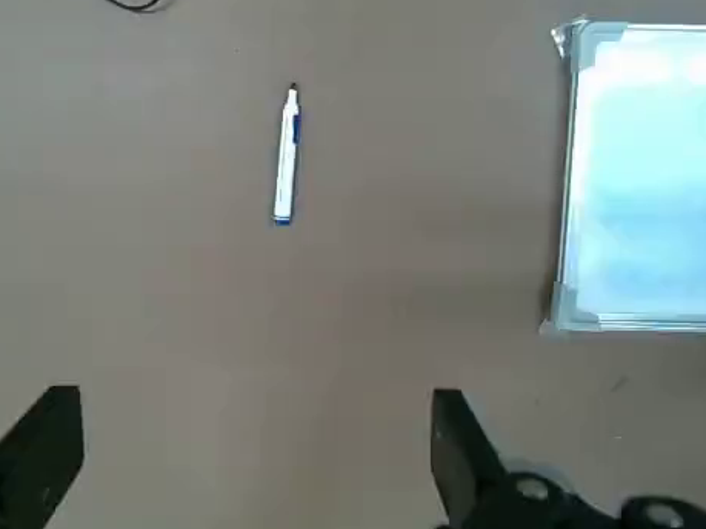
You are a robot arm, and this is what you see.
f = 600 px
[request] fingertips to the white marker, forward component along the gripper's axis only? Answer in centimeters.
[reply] 43.5 centimeters.
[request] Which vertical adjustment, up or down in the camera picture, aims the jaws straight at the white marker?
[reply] Up.
